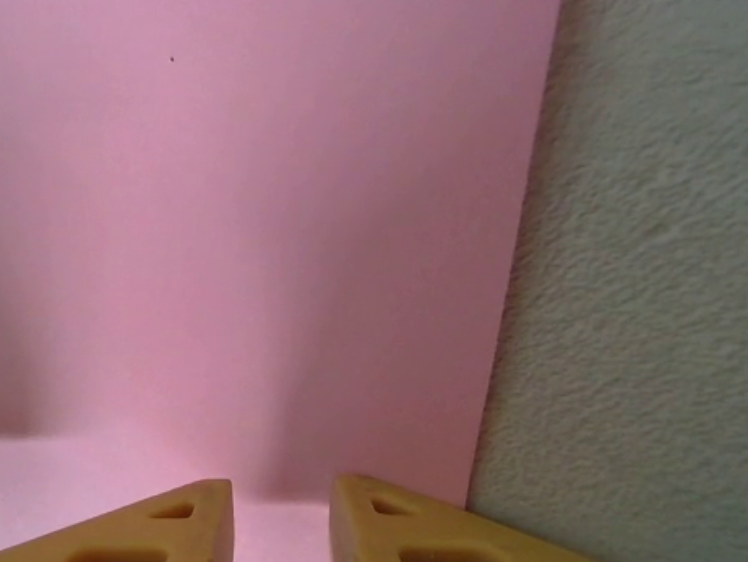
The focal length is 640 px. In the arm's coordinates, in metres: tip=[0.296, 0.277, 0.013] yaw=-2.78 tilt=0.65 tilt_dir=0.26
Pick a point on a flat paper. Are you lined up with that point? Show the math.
Flat paper: at (240, 164)
Going straight down, the gripper lands at: (296, 496)
Gap right in the image ≈ -0.009 m
Gap up in the image ≈ 0.048 m
Image right, in the arm's axes = (cos(yaw), sin(yaw)) = (cos(-2.78), sin(-2.78)) = (-0.935, -0.354)
Image up, in the arm's axes = (-sin(yaw), cos(yaw)) = (0.354, -0.935)
Move = gap right · image right + gap up · image up = -0.009 · (-0.935, -0.354) + 0.048 · (0.354, -0.935) = (0.025, -0.042) m
Goal = tip + move = (0.296, 0.277) + (0.025, -0.042) = (0.321, 0.235) m
Length of the move = √(0.025² + (-0.042)²) = 0.049 m
Lined up (within 0.02 m)? 0.049 ≥ 0.02, so no
